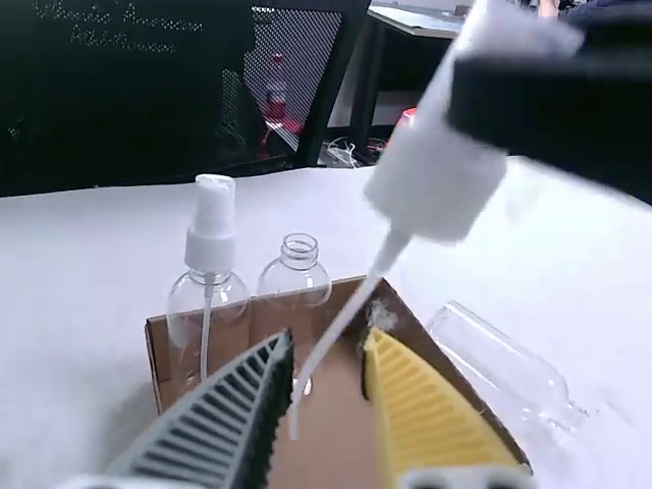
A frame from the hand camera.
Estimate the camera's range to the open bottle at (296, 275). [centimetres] 24.6 centimetres
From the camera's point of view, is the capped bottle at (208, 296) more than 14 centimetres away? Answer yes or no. yes
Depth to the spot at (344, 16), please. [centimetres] 54.0 centimetres
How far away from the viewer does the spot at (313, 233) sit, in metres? 0.453 metres
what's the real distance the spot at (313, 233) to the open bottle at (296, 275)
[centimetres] 20.9 centimetres
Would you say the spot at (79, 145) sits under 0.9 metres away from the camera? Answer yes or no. yes
